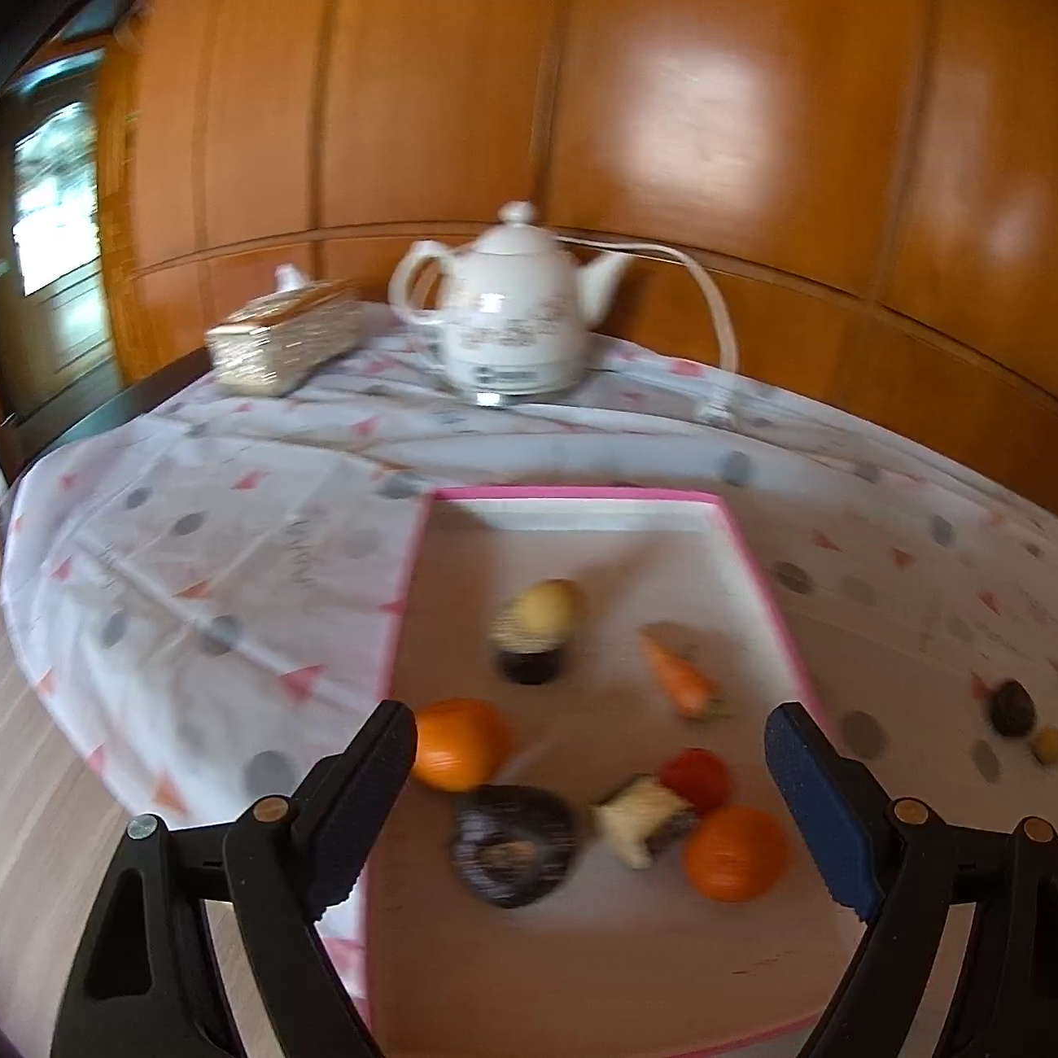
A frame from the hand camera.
Pushing the pink-rimmed tray at (x=622, y=964) to the small yellow fruit at (x=545, y=608) moves it, in depth from the camera, farther
With the pink-rimmed tray at (x=622, y=964) as reference, camera depth of the carrot: farther.
to get centred horizontally in the frame, the carrot needs to go left.
The answer for where the carrot is vertically in the image relative to the pink-rimmed tray at (x=622, y=964) is up.
Vertical direction of the small yellow fruit at (x=545, y=608) from the pink-rimmed tray at (x=622, y=964) in the frame: up
